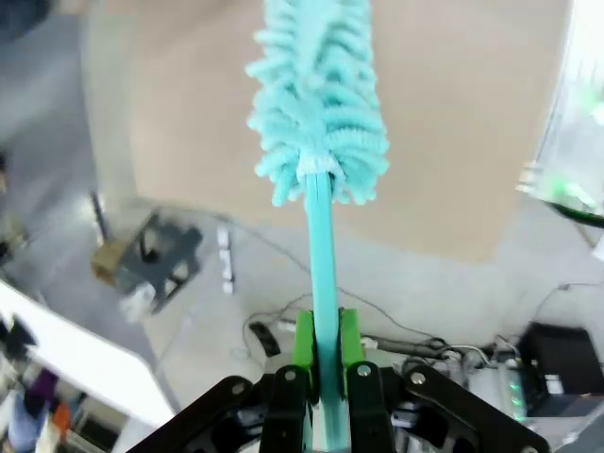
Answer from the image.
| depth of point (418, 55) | 353 millimetres |
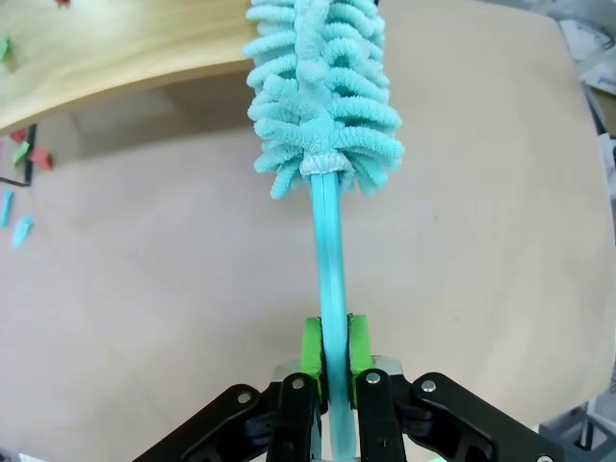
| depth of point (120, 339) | 347 millimetres |
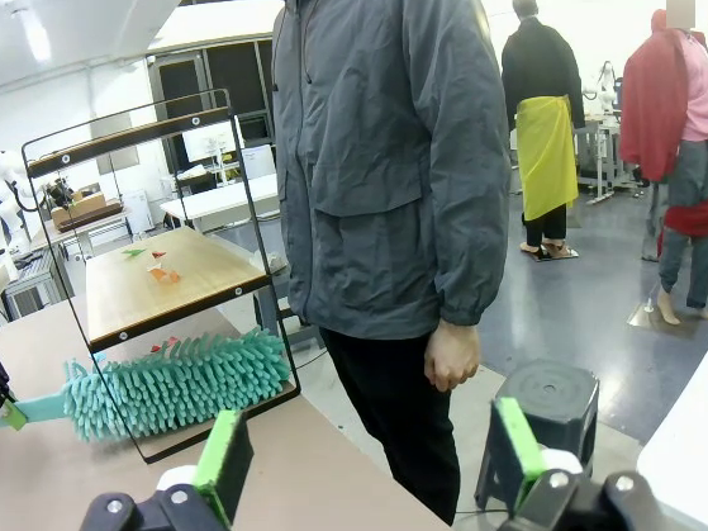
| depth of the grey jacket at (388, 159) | 606 millimetres |
